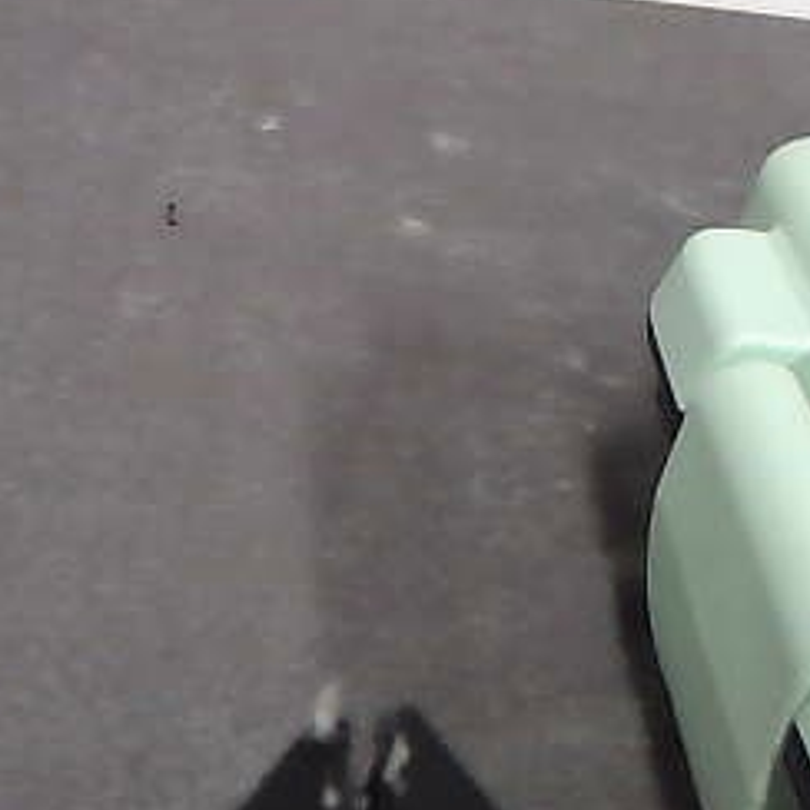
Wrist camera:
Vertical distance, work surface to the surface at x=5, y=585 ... 0.0 cm
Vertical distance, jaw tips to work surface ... 11.7 cm
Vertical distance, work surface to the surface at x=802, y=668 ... 6.6 cm
